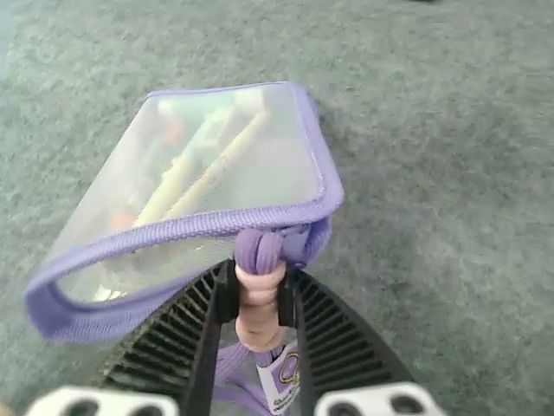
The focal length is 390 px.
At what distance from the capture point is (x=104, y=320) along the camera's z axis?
0.166 m

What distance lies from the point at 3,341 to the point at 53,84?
8.94 inches

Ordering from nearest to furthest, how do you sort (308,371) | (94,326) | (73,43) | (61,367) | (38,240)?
(308,371), (94,326), (61,367), (38,240), (73,43)

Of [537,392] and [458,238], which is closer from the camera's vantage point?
[537,392]

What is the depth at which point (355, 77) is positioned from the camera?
12.75 inches

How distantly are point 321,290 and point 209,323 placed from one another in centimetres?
3.3

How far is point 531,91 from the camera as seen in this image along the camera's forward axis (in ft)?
0.984

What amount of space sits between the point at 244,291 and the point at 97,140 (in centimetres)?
24.6

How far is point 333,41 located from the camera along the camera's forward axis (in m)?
0.348

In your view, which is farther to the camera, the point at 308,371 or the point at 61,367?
the point at 61,367

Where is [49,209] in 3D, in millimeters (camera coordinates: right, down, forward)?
(-173, 1, 289)

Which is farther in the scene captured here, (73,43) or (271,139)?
(73,43)

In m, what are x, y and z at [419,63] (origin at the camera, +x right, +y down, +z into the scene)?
(0.111, -0.120, 0.325)

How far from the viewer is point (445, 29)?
0.341m

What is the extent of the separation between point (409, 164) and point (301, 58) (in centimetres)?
13.8

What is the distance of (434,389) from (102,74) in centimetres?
35.8

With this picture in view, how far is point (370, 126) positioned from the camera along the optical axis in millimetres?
298

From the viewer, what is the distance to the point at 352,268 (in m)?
0.245

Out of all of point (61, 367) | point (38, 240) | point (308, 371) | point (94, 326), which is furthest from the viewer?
point (38, 240)

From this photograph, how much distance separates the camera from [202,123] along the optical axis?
294 millimetres

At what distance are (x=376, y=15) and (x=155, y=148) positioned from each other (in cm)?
23.3

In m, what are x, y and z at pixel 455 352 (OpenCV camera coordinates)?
(0.094, 0.079, 0.216)

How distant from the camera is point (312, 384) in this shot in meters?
0.084
